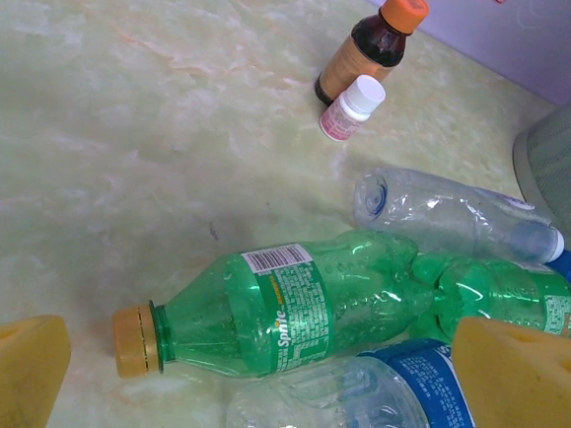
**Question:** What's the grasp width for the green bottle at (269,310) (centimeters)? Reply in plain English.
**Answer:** The real-world width of the green bottle at (269,310) is close to 5.4 centimeters.

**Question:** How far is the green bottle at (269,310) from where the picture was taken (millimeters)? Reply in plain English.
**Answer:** The green bottle at (269,310) is at a depth of 166 millimeters.

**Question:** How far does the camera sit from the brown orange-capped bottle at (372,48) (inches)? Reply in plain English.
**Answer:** In this image, the depth of the brown orange-capped bottle at (372,48) is roughly 11.0 inches.

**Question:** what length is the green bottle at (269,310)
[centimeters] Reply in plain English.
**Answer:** The actual length of the green bottle at (269,310) is close to 15.1 centimeters.

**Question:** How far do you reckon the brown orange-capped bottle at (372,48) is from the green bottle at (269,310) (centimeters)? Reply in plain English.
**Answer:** The real-world distance between the brown orange-capped bottle at (372,48) and the green bottle at (269,310) is approximately 20.6 centimeters.

